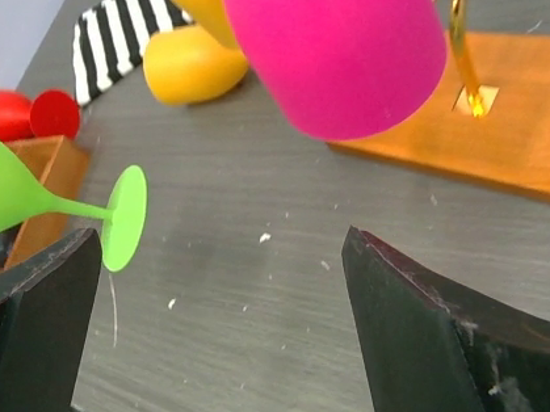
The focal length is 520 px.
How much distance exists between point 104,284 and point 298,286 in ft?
0.728

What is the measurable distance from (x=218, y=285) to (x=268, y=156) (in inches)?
5.07

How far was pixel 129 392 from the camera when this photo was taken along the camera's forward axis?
0.450m

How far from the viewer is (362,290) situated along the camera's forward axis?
13.5cm

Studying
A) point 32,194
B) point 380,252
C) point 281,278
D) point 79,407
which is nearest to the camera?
point 380,252

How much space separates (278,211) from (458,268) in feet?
0.514

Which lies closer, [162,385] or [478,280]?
[478,280]

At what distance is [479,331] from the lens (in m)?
0.078

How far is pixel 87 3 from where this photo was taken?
0.835m

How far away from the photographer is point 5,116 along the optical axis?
0.675 meters

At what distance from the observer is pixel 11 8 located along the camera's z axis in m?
0.858

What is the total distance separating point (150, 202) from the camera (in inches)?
21.33

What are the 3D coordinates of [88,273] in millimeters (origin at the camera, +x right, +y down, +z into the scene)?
(-51, 18, 137)

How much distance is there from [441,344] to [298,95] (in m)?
0.143

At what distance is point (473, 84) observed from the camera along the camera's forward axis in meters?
0.371

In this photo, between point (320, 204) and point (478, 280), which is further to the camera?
point (320, 204)

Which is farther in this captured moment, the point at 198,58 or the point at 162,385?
the point at 198,58

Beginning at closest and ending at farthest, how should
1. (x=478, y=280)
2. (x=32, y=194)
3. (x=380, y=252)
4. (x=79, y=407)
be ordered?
(x=380, y=252) < (x=32, y=194) < (x=478, y=280) < (x=79, y=407)

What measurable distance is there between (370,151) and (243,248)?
0.137m

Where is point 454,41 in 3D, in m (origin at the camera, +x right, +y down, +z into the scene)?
(0.115, -0.106, 0.337)

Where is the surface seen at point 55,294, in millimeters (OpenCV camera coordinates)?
(-48, 20, 110)

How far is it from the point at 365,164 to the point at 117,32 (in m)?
0.469

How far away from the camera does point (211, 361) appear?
16.70 inches
